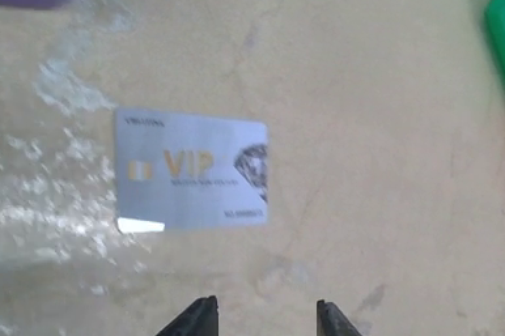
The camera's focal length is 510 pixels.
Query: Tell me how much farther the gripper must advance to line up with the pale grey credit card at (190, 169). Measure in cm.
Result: Roughly 10.1 centimeters.
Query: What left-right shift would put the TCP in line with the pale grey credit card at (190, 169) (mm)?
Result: Left 40 millimeters.
